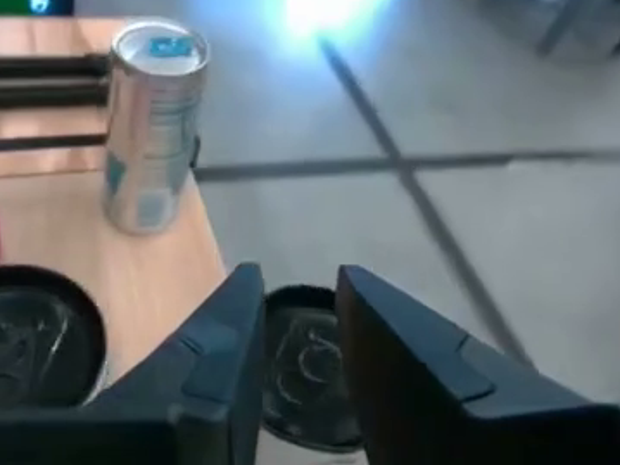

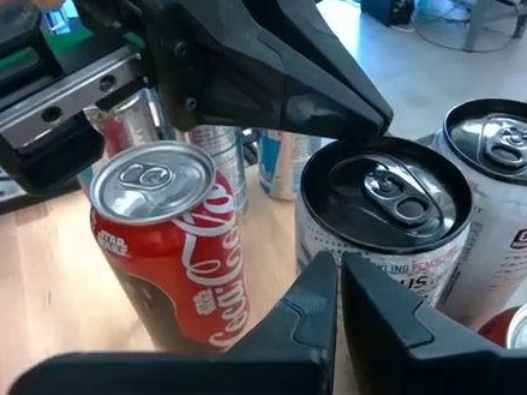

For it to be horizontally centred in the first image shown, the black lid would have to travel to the right.
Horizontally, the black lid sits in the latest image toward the right.
